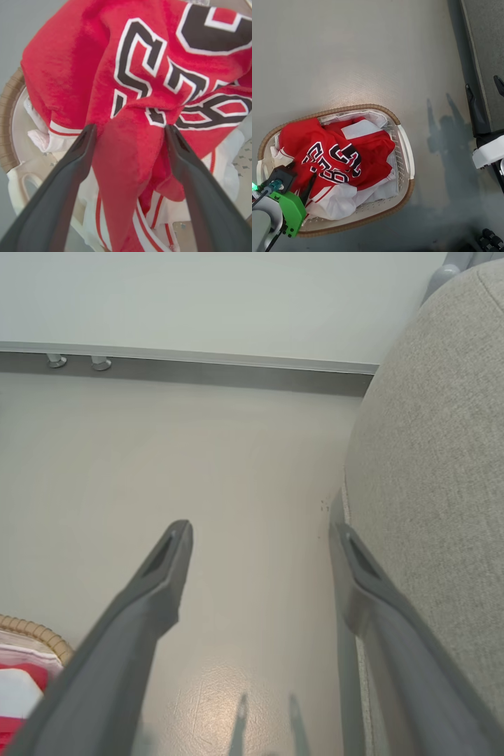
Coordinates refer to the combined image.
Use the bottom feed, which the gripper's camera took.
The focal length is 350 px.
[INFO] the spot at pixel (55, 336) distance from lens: 58.4 cm.
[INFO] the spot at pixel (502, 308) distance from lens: 19.9 cm.
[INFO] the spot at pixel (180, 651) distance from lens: 39.0 cm.
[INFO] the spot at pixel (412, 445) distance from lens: 22.6 cm.
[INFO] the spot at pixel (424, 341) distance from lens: 24.5 cm.
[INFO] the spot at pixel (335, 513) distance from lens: 48.9 cm.
